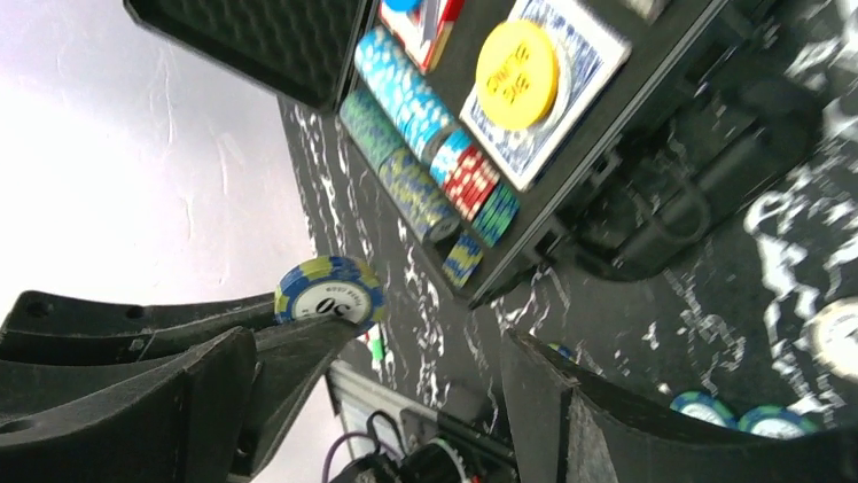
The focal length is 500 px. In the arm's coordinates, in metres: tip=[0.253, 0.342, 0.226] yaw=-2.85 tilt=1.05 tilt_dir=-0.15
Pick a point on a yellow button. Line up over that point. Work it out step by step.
Yellow button: pixel (516, 73)
Going straight down, the gripper lands at: (703, 218)
Gap right in the image ≈ -0.080 m
Gap up in the image ≈ 0.061 m
Image right, in the arm's axes = (cos(yaw), sin(yaw)) = (cos(-2.85), sin(-2.85)) = (-0.958, -0.287)
Image up, in the arm's axes = (-sin(yaw), cos(yaw)) = (0.287, -0.958)
Move = gap right · image right + gap up · image up = -0.080 · (-0.958, -0.287) + 0.061 · (0.287, -0.958) = (0.094, -0.035) m
Goal = tip + move = (0.253, 0.342) + (0.094, -0.035) = (0.347, 0.307) m
Length of the move = √(0.094² + (-0.035)²) = 0.100 m
Lined up already (within 0.02 m)? 0.100 ≥ 0.02, so no
